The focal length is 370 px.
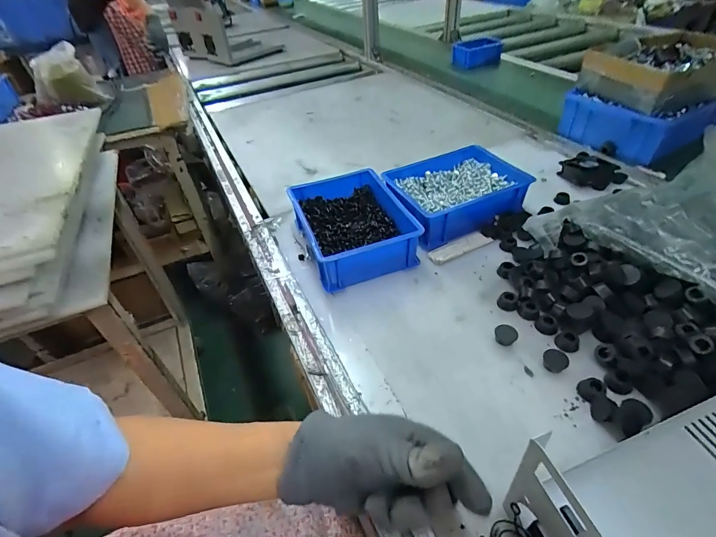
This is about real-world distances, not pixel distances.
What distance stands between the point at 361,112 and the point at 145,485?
0.95 metres

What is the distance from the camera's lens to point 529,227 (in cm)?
52.6

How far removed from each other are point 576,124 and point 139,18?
157.8cm

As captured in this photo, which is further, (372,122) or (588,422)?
(372,122)

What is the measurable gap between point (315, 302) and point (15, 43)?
2013 millimetres

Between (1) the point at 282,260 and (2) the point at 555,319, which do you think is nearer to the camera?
(2) the point at 555,319

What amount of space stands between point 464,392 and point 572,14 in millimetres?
1927

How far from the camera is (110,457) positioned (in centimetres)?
26.8

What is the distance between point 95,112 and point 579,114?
1126 mm

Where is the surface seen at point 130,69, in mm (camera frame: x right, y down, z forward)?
(-1024, -894, 1670)

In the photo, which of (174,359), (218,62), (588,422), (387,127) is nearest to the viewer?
(588,422)

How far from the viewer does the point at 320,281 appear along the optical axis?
1.666 feet

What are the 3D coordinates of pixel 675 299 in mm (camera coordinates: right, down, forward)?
(337, 33, 392)

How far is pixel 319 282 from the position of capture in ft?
1.67

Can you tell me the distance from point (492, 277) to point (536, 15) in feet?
6.21

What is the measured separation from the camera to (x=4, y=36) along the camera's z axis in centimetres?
156.4

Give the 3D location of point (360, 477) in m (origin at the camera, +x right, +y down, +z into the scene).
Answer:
(0.002, 0.150, 0.266)

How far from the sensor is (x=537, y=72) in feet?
3.62

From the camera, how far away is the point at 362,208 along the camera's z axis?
60.1 cm

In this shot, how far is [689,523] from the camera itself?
0.875 ft

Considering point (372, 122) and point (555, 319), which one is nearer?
point (555, 319)

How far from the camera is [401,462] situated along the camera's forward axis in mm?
256

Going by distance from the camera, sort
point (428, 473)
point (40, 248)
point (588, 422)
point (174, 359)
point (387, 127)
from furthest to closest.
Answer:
1. point (174, 359)
2. point (387, 127)
3. point (40, 248)
4. point (588, 422)
5. point (428, 473)
